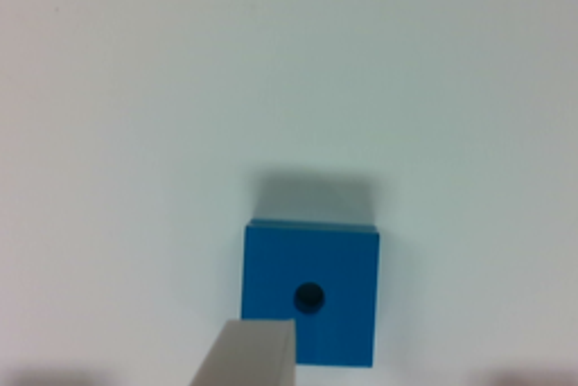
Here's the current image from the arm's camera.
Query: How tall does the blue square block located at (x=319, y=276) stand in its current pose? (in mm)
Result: Roughly 28 mm
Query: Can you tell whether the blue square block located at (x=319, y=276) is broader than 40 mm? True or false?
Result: True
